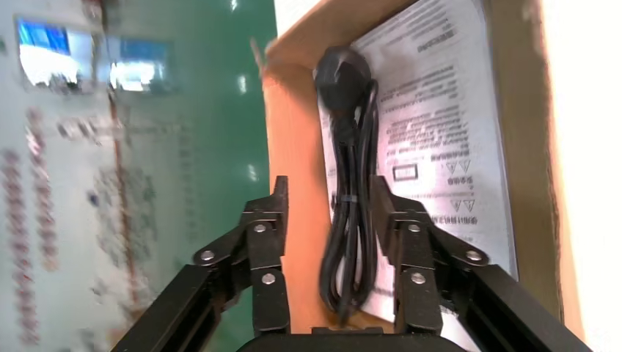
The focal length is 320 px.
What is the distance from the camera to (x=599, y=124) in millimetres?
143

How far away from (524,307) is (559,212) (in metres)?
0.098

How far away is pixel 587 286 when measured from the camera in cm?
15.0

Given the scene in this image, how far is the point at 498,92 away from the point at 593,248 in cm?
9.0

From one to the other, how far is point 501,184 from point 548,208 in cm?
2.5

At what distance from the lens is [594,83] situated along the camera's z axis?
14.4 centimetres

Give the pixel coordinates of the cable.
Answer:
(350, 169)

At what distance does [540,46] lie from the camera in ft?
0.519

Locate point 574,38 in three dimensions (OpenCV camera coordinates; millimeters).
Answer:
(123, -66, 148)

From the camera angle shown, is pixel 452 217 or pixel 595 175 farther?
pixel 452 217

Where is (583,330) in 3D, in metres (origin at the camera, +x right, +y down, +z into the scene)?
(0.130, 0.072, 0.152)

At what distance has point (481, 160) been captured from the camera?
18.5 cm

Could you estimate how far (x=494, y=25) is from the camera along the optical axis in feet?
0.573

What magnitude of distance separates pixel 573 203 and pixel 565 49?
0.074 metres

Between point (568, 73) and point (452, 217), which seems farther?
point (452, 217)

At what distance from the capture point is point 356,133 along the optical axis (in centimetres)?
23.6

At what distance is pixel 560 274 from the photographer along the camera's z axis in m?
0.156

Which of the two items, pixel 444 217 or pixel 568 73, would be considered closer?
pixel 568 73

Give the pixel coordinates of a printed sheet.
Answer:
(433,132)
